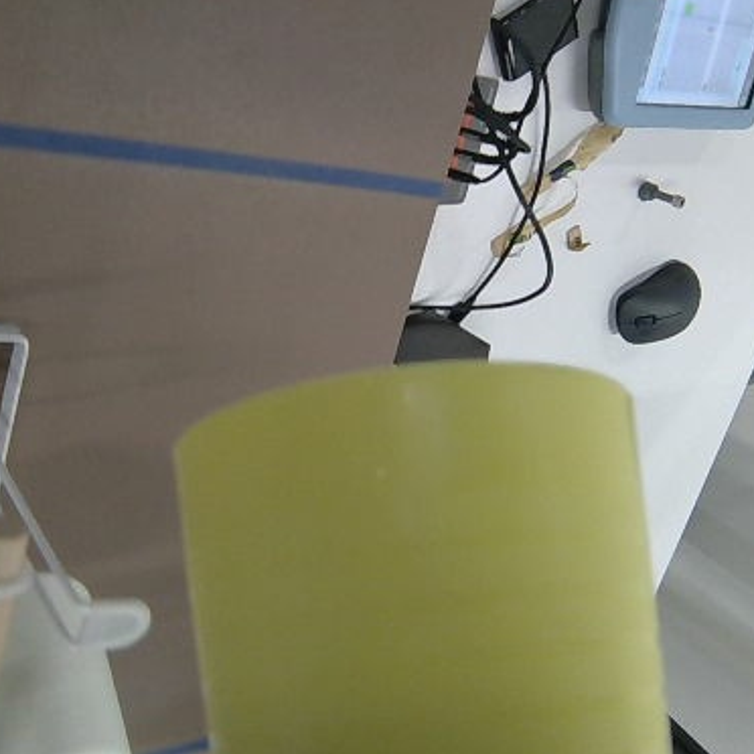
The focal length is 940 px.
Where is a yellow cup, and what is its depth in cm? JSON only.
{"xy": [416, 548], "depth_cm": 10.9}
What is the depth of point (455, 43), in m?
0.509
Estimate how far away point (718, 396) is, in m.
1.100
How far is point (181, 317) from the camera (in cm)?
47.7
